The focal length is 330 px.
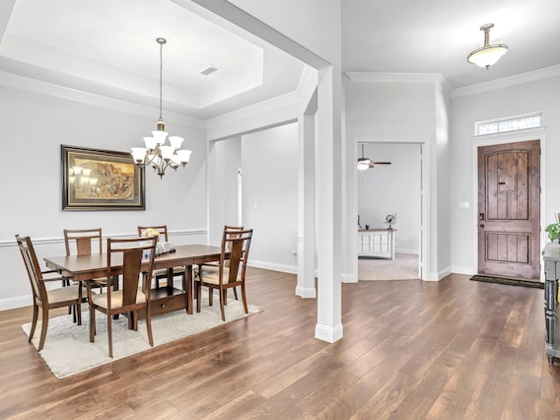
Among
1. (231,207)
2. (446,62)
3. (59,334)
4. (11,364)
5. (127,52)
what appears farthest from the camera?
(231,207)

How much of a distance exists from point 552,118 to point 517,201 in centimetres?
131

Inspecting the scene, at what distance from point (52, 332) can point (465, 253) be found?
613 centimetres

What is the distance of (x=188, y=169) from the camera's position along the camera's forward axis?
585 centimetres

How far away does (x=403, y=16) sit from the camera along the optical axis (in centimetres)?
357

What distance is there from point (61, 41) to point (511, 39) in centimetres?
542

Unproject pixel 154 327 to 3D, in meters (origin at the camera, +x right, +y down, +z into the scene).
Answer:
(-1.27, 1.19, 3.23)

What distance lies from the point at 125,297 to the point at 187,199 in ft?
10.8

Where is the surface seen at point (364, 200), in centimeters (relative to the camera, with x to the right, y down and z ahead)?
(245, -27, 960)

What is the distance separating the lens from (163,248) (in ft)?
11.8

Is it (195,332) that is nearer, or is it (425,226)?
(195,332)

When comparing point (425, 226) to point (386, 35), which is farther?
point (425, 226)

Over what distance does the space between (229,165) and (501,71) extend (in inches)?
203

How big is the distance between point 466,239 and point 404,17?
3928 mm

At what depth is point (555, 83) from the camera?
505 cm

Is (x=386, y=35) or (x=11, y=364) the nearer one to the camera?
(x=11, y=364)

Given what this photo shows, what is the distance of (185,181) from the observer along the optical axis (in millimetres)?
5819

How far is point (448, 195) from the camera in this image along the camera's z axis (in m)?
5.83

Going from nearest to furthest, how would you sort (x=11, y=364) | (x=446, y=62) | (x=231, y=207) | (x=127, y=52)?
(x=11, y=364), (x=127, y=52), (x=446, y=62), (x=231, y=207)

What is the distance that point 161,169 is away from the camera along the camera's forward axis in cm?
413

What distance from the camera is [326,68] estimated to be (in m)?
3.01

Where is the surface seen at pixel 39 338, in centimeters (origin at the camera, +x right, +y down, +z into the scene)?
(-219, 117, 288)

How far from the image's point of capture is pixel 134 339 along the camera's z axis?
2933 millimetres
